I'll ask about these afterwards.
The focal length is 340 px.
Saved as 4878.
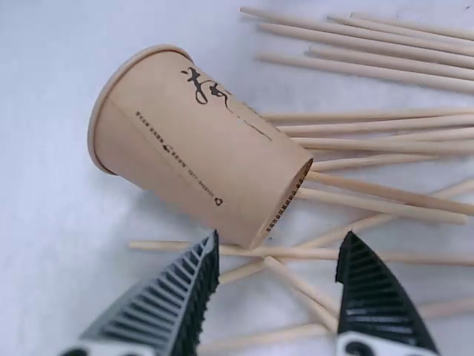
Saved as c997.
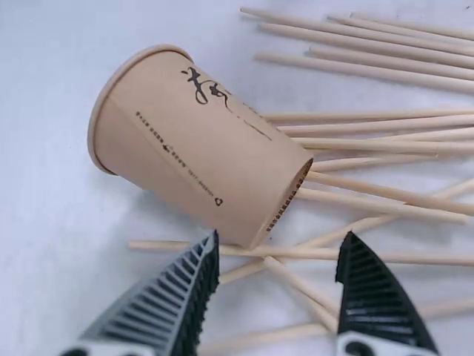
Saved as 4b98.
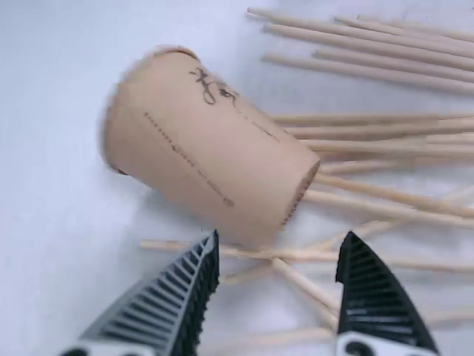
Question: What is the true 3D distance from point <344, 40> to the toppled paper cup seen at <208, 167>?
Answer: About 0.12 m.

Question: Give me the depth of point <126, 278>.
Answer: The camera is 0.18 m from point <126, 278>.

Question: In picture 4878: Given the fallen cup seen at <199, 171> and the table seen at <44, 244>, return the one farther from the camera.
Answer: The farther one is the table.

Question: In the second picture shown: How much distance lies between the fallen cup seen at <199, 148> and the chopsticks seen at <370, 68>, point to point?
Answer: My estimate is 0.12 m.

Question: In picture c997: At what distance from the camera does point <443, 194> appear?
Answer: Approximately 0.16 m.

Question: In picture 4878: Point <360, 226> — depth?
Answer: I'd say 0.16 m.

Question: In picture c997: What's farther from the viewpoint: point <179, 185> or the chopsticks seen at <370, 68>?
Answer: I'd go with the chopsticks seen at <370, 68>.

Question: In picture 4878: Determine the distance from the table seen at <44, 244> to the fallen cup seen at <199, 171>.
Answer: Estimated: 0.13 m.

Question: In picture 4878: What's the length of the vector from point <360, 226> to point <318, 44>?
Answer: I get 0.11 m.

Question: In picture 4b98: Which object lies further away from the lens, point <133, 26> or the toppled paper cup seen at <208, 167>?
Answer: Looks like point <133, 26>.

